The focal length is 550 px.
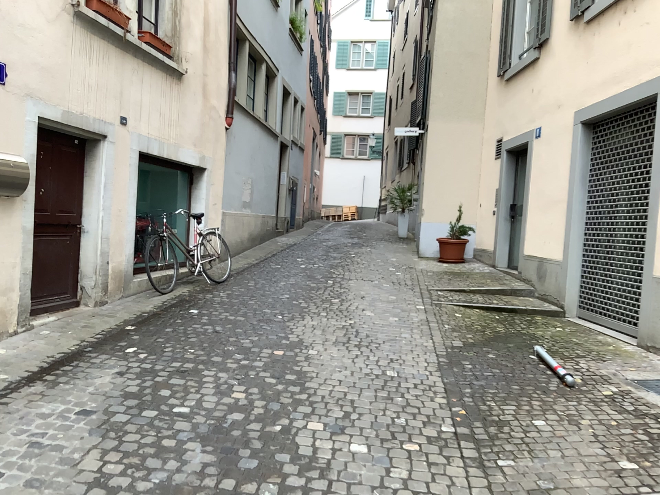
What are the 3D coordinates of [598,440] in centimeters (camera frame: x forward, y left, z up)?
(315, -156, -110)

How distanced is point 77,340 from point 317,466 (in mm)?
2617

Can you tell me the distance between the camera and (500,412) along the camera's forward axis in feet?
11.7

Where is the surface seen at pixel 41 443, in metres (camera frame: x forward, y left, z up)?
(2.83, 1.45, -1.00)

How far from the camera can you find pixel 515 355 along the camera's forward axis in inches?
187

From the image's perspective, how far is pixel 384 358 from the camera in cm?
455

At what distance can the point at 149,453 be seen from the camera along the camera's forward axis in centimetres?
281

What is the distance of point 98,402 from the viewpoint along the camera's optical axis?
3346 millimetres

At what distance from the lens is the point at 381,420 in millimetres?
3395

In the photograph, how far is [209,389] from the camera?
3668 millimetres

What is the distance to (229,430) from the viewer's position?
3.11m

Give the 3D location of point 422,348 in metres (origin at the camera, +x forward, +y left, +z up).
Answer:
(4.88, -0.87, -0.89)

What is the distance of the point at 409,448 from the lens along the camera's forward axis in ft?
10.0

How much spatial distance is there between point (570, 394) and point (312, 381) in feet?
5.92
